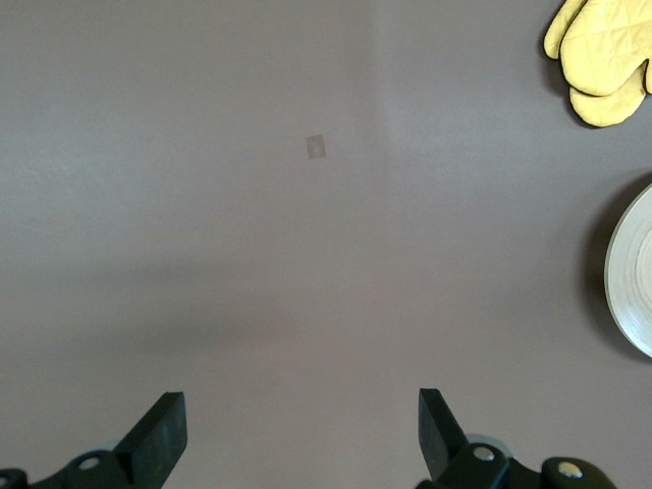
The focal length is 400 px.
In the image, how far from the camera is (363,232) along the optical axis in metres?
0.553

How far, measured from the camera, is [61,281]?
0.550 m

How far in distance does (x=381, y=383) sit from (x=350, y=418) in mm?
71

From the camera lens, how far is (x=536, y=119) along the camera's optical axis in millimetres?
541

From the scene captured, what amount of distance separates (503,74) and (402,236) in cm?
25.8

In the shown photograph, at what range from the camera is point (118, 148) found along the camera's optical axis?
52.9 cm

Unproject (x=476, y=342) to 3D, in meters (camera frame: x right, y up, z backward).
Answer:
(0.217, -0.139, -0.581)

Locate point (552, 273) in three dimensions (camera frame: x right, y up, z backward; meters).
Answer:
(0.325, -0.036, -0.571)

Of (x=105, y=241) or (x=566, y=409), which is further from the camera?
(x=566, y=409)

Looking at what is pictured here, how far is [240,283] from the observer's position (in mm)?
558

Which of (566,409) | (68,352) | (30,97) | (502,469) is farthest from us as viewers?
(566,409)

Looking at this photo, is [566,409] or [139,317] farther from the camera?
[566,409]

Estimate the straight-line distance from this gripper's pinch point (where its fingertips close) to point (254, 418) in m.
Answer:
0.473

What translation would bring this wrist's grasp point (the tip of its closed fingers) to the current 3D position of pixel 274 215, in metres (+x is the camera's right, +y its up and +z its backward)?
(-0.065, 0.109, -0.382)

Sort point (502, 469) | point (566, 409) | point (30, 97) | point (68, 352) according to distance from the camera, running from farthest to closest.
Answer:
point (566, 409) → point (68, 352) → point (30, 97) → point (502, 469)

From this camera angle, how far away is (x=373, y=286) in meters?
0.564

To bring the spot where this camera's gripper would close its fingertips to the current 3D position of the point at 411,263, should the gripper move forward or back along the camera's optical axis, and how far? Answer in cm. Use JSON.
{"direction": "forward", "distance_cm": 39.8}

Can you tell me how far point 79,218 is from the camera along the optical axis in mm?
539

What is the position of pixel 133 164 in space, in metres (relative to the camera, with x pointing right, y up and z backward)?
(-0.265, 0.115, -0.532)

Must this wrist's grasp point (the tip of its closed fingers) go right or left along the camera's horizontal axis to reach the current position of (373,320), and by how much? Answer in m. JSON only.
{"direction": "right", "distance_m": 0.074}

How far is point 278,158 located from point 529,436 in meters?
0.563

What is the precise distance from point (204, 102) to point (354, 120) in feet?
0.662

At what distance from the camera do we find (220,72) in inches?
20.47

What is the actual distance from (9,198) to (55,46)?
0.692 ft

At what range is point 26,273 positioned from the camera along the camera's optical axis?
0.546m

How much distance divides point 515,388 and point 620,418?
0.176 m

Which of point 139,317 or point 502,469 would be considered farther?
point 139,317
